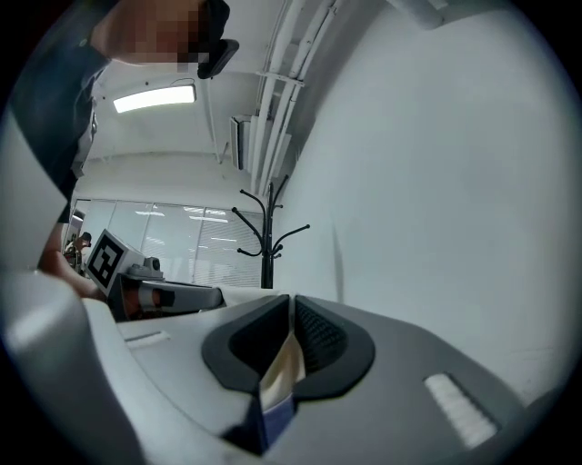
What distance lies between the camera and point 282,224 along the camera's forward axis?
89.70 inches

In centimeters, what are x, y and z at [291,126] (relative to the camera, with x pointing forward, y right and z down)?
(164.4, -1.7, -143.1)

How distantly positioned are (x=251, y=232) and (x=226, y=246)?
1.634 ft

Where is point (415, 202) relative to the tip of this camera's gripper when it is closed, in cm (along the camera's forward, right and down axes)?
(23.3, 38.8, -13.9)

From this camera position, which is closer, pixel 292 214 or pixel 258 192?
pixel 292 214

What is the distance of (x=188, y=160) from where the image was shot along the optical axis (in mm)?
2518

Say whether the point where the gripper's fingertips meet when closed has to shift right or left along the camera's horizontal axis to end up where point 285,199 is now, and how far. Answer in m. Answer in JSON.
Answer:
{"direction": "left", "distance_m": 0.122}

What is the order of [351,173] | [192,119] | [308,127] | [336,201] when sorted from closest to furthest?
[351,173] → [336,201] → [308,127] → [192,119]

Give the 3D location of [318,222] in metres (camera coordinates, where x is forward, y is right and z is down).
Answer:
(0.998, 0.192, -0.049)

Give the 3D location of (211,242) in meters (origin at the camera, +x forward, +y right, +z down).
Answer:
(2.202, -1.427, 0.219)

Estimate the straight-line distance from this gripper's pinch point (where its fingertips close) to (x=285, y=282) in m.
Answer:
1.73

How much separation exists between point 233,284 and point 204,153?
107.59 inches

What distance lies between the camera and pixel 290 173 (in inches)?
81.13

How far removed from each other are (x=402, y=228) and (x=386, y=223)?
69mm

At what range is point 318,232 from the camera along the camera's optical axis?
3.230 ft

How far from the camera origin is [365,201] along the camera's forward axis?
22.15 inches

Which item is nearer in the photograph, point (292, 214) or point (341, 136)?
point (341, 136)

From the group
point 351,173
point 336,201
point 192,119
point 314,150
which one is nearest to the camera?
point 351,173

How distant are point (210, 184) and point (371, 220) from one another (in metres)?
2.96

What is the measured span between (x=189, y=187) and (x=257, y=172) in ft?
5.12

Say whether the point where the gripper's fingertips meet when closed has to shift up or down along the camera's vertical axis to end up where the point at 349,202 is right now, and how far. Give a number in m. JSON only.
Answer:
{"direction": "up", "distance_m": 0.196}

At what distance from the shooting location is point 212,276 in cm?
203.4

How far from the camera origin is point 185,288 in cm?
12.9

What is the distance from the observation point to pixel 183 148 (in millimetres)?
2158

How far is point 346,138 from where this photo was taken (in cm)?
69.8

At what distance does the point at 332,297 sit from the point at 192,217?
2.65 m
